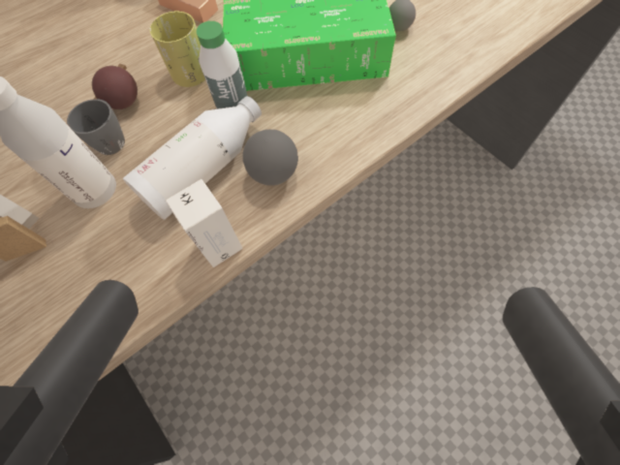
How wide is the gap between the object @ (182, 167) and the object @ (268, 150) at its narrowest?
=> 0.01 metres
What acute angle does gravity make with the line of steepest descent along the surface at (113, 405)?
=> 0°
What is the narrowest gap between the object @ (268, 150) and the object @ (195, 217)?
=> 0.06 metres
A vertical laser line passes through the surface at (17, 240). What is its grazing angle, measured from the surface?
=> 0°
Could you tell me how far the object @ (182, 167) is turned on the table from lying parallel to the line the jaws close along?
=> 50°
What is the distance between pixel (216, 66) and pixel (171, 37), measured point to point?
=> 0.15 metres
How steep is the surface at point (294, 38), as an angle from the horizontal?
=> 0°
